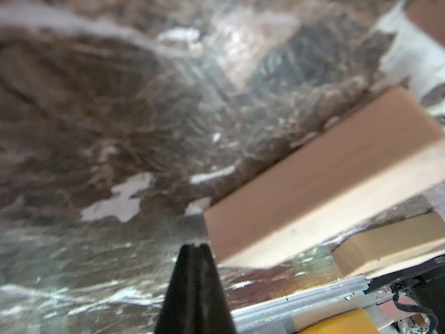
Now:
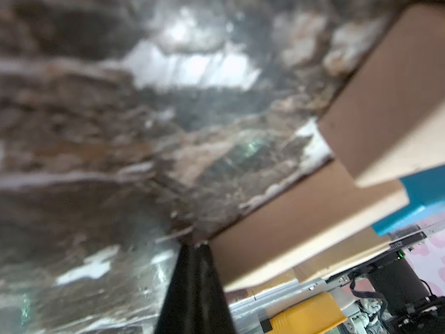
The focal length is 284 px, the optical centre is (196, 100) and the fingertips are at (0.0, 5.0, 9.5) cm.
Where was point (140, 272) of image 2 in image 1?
[171, 225]
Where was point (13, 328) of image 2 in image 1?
[35, 276]
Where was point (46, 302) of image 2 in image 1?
[69, 246]
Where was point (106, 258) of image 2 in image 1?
[136, 192]
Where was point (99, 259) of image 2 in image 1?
[129, 192]
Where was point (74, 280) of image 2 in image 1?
[99, 219]
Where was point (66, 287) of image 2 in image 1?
[91, 228]
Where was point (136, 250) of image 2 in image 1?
[170, 188]
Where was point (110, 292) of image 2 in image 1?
[138, 249]
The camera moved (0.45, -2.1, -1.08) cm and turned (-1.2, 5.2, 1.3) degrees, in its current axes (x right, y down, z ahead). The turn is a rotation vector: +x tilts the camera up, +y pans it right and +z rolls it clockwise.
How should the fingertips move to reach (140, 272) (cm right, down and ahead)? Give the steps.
Match in image 1: (171, 225)
Lens distortion: small
Corrected for the turn = (171, 225) rotated by (1.2, -5.2, -1.3) degrees = (148, 220)
Shift in y = 220 - 272 = -52 px
Pixels from centre = 220 - 100 = 120 px
Depth = (focal length * move down - pixels from centre * move ahead) / shift = (284 * (-2.1) - 120 * (-1.08)) / (-52) = (-596.4 - (-129.6)) / (-52) = -466.8 / (-52) = 9.0 cm
Right of the camera ~ -1.8 cm
Down from the camera ~ 5.1 cm
From the fingertips = (right, down, depth) - fingertips = (-1.8, 5.1, 9.0) - (0.0, 5.0, 9.5) = (-1.8, 0.1, -0.5) cm
Between the fingers? yes
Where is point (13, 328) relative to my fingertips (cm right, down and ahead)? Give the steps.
Match in image 1: (35, 276)
Lens distortion: small, but non-square pixels can throw off triangulation
Depth by eye ~ 9.5 cm
Right of the camera ~ -6.1 cm
Down from the camera ~ 7.1 cm
From the fingertips = (right, down, depth) - fingertips = (-6.1, 7.1, 9.5) - (0.0, 5.0, 9.5) = (-6.1, 2.1, 0.0) cm
Between the fingers? no
